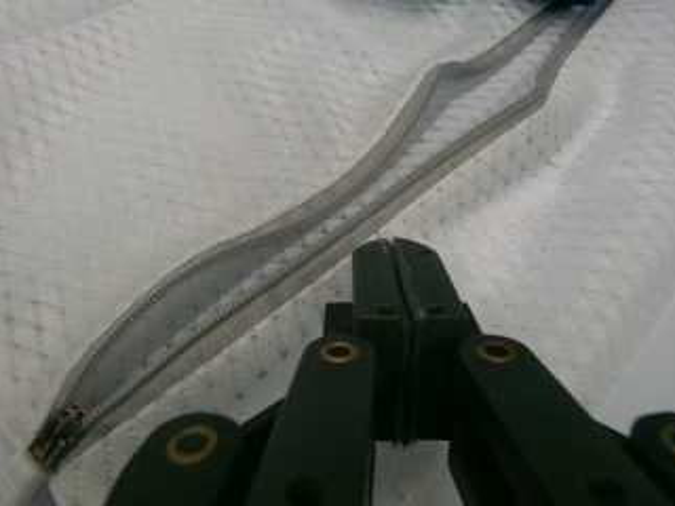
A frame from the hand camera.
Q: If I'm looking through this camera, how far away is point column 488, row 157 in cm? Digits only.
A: 13.8
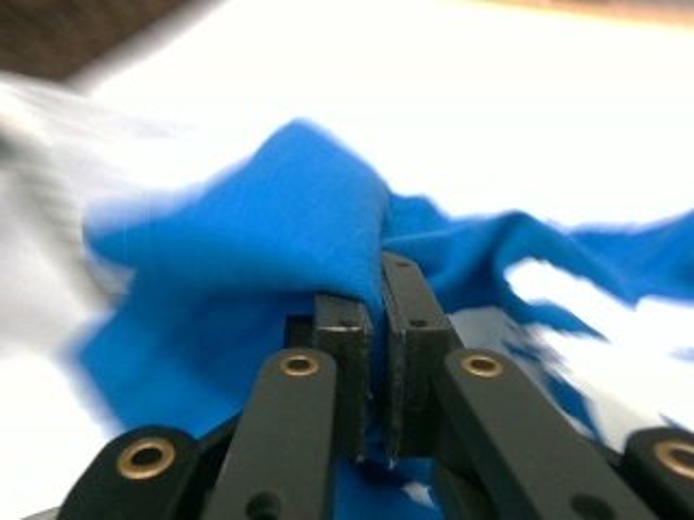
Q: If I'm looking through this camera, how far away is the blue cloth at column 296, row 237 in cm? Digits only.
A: 9.4
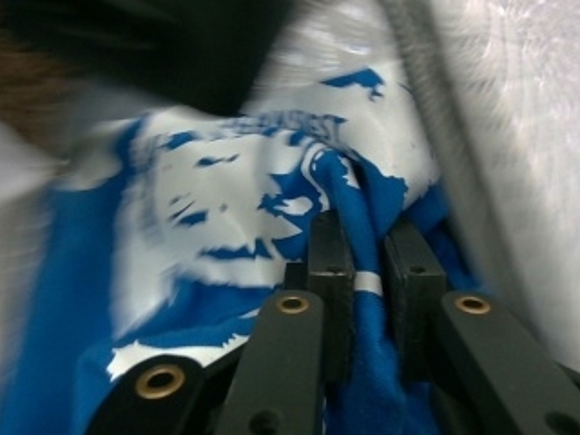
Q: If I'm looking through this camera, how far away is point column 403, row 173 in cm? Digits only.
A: 9.1
